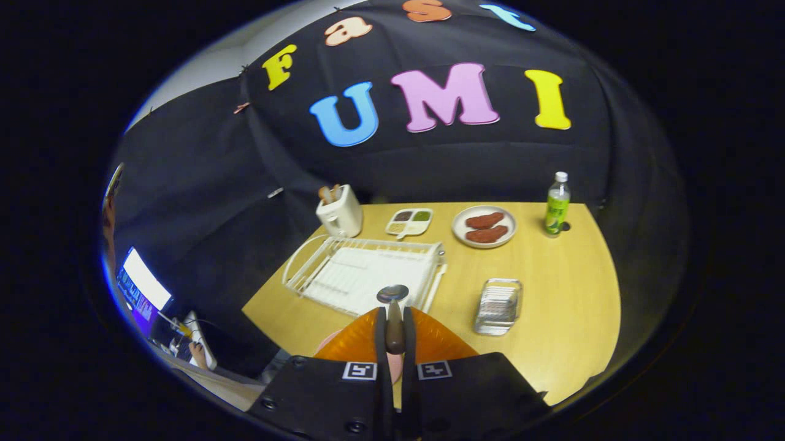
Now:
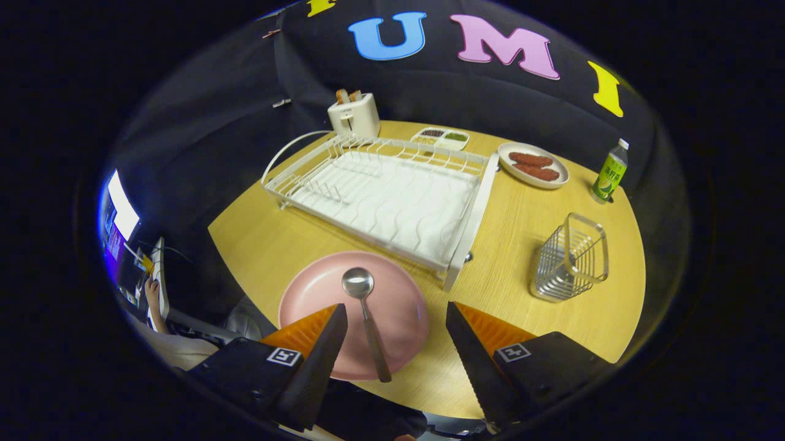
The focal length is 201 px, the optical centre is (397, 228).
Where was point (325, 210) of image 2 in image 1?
[333, 296]
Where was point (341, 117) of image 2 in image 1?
[328, 220]
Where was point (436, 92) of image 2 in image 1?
[399, 175]
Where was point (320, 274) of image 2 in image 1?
hidden
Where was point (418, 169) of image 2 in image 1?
[392, 258]
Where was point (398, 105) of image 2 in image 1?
[374, 189]
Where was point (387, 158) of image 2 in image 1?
[370, 251]
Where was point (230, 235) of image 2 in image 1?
[266, 316]
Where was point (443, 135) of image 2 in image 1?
[411, 216]
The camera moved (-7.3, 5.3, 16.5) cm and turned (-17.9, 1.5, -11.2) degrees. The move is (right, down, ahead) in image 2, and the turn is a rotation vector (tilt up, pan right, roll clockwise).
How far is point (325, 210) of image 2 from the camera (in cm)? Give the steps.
Match in image 1: (333, 296)
Lens distortion: too large to triangulate
Estimated depth ≈ 36.8 cm
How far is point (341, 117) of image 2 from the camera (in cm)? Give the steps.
Match in image 1: (328, 220)
Lens distortion: too large to triangulate
Estimated depth ≈ 43.2 cm
